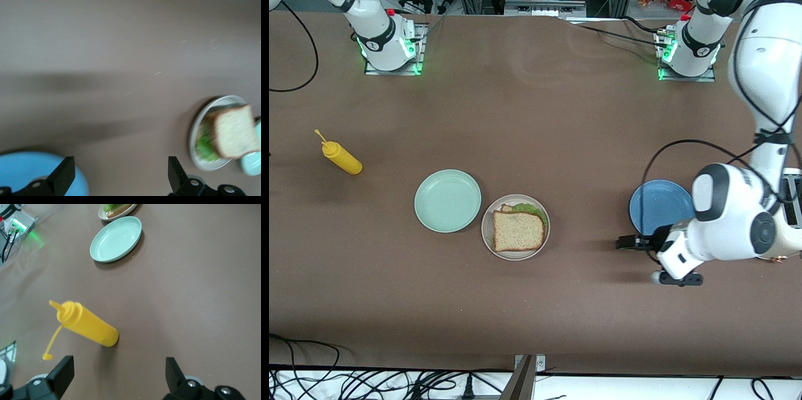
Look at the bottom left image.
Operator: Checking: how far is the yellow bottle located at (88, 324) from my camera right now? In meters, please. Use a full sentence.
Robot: Seen from the camera, the yellow bottle located at (88, 324) lies at a depth of 0.283 meters.
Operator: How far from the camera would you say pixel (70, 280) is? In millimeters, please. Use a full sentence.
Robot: The camera sees pixel (70, 280) at a depth of 566 millimeters.
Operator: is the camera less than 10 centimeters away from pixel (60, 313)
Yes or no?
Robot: no
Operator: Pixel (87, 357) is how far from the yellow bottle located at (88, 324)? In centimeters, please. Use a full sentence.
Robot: Pixel (87, 357) lies at a distance from the yellow bottle located at (88, 324) of about 13.7 centimeters.
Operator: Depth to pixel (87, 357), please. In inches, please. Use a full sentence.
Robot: Along the camera's viewing axis, pixel (87, 357) is 14.9 inches out.
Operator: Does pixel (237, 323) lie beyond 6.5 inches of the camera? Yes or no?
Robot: yes
